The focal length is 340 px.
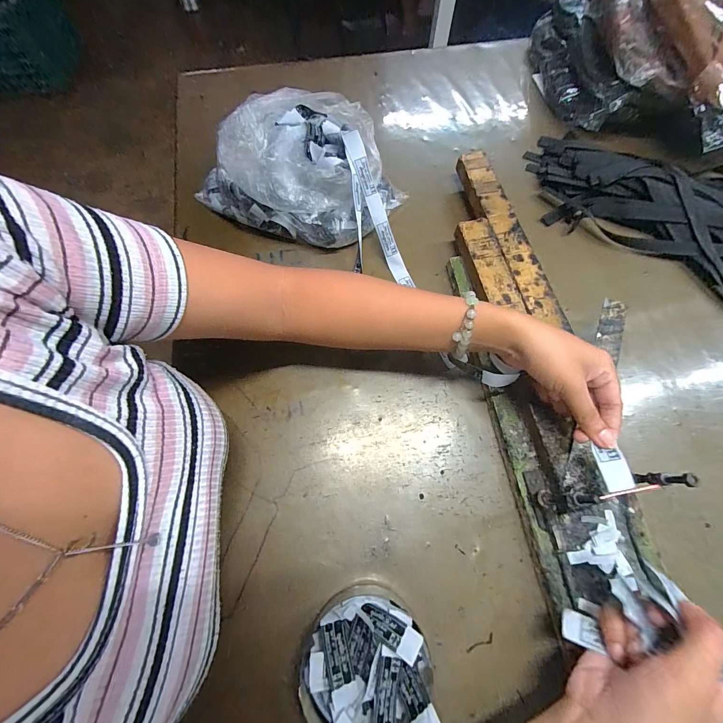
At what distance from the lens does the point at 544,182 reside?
1.561ft

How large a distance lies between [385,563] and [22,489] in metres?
0.271

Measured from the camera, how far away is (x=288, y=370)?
1.267 ft

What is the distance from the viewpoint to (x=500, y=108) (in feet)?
1.851

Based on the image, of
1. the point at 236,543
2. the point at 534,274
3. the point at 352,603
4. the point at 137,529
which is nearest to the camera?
the point at 137,529

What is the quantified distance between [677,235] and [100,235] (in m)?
0.616

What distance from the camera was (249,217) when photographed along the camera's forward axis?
1.429 ft

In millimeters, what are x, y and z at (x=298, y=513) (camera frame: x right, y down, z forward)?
(-60, 145, 336)

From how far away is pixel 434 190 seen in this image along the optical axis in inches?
19.03

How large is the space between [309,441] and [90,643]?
0.207 meters

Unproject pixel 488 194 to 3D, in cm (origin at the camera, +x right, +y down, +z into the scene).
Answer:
(16.4, -21.6, 42.3)

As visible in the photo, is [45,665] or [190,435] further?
[190,435]

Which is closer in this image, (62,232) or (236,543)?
(62,232)

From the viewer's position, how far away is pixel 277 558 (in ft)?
1.061

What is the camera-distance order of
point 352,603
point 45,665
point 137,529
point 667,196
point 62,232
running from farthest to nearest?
1. point 667,196
2. point 352,603
3. point 137,529
4. point 62,232
5. point 45,665

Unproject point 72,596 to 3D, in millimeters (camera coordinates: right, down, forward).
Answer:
(-137, 111, 171)

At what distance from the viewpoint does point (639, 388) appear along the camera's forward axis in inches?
14.77

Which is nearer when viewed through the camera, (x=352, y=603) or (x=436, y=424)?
(x=352, y=603)

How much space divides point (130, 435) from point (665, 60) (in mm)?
736

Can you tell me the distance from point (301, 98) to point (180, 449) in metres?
0.422

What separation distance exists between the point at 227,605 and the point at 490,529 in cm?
24.8

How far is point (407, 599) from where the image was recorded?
0.313 m

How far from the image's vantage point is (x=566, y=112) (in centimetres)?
51.4
